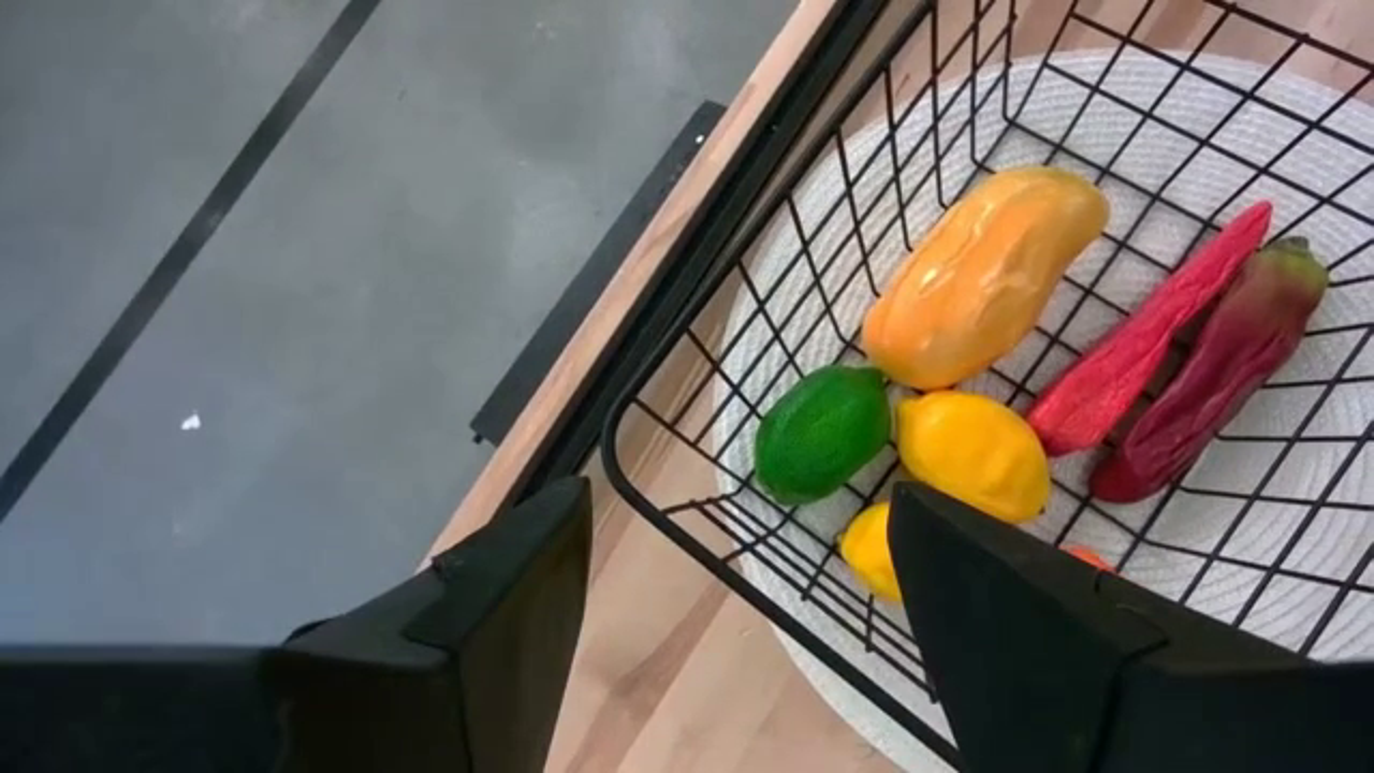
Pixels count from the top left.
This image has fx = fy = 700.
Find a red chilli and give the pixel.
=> (x=1149, y=346)
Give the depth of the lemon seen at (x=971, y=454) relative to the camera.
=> about 28 centimeters
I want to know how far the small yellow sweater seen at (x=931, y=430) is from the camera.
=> not in the image
